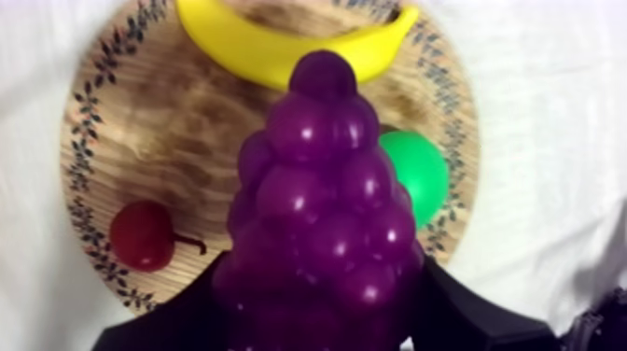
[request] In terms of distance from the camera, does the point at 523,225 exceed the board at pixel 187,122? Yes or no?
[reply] yes
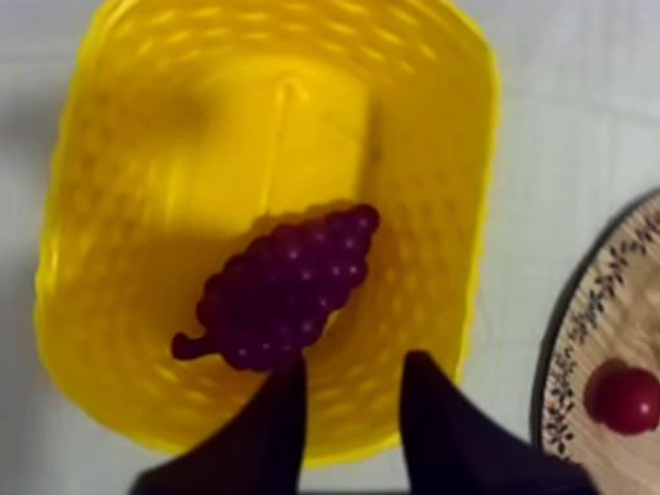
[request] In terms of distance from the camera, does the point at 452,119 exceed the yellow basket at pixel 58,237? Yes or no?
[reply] yes
